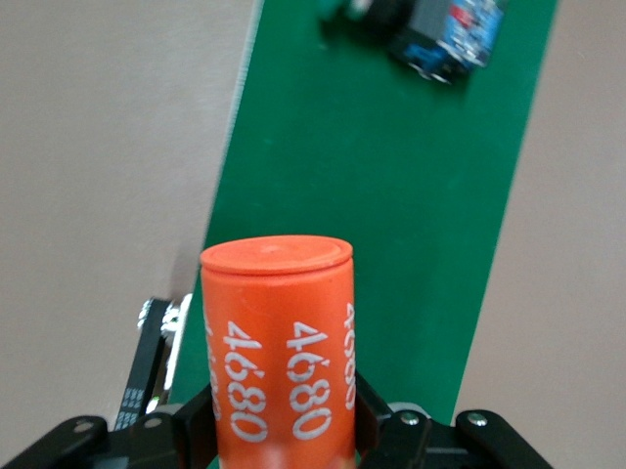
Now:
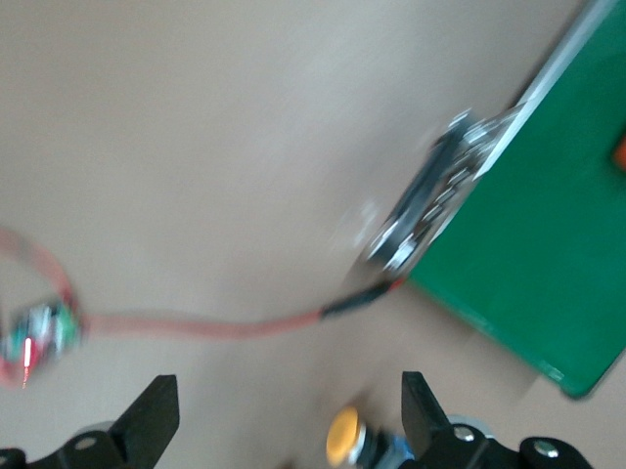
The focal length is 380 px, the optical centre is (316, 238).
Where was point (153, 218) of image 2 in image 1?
out of view
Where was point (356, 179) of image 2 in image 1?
[87, 400]
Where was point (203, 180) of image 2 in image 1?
out of view
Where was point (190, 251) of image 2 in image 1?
out of view
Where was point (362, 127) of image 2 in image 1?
[64, 342]
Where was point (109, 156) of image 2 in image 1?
out of view
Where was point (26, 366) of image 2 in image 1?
out of view
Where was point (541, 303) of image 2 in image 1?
out of view
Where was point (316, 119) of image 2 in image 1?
[1, 360]
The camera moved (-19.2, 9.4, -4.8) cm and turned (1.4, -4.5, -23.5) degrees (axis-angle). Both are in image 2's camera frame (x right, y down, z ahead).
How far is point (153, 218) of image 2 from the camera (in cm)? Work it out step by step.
Match in image 1: out of view, so can't triangulate
Estimated depth ≈ 29.6 cm
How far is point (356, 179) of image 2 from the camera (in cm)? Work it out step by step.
Match in image 1: (87, 400)
Lens distortion: small
Corrected for the turn = (87, 400) rotated by (-1.4, 4.5, 23.5) degrees = (79, 308)
Disparity in x = 79 - 356 = -277 px
Pixels from centre = 79 - 316 = -237 px
Depth = (focal length · move right - pixels from centre · move ahead) / disparity = (380 · (-19.2) - (-237) · (-4.8)) / (-277) = (-7296 - 1137.6) / (-277) = -8433.6 / (-277) = 30.4 cm
